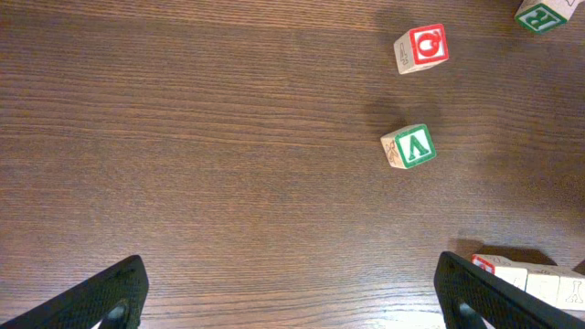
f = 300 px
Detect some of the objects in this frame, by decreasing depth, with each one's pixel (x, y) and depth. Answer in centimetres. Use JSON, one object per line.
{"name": "wooden alphabet block", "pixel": [543, 284], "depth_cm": 26.0}
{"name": "wooden alphabet block", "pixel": [408, 147], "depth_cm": 24.6}
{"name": "wooden alphabet block", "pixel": [424, 47], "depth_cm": 24.1}

